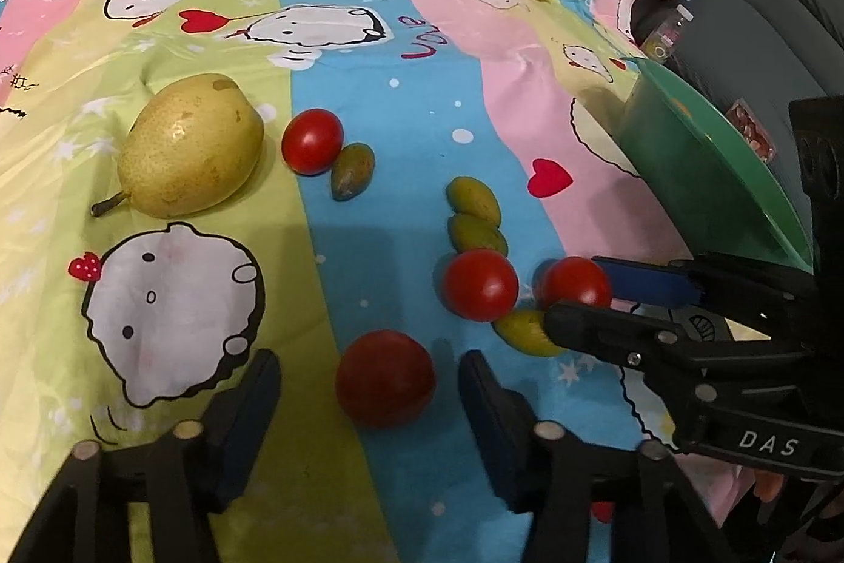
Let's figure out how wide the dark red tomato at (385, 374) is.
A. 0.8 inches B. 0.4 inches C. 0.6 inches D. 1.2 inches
D.
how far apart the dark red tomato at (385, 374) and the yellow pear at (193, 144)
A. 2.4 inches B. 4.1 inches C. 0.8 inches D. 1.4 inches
B.
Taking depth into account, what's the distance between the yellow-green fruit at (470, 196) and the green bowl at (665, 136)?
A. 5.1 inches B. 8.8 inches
A.
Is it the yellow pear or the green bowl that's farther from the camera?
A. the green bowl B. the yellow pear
A.
